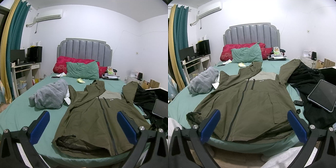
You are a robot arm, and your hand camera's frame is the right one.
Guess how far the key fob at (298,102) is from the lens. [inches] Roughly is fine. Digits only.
16

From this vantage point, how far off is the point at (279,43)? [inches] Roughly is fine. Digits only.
71

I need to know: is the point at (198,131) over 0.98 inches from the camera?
Yep.

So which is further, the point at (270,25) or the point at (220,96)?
point at (270,25)

